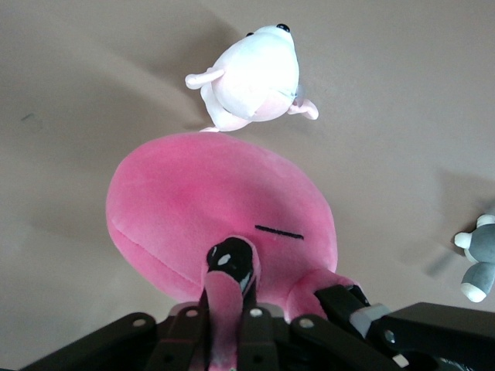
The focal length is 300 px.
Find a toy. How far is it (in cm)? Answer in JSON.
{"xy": [478, 243], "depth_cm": 71.1}
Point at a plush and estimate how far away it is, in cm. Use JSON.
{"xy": [250, 85], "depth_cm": 32.3}
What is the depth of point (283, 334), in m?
0.112
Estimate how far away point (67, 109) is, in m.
0.432
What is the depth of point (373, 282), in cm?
74.3
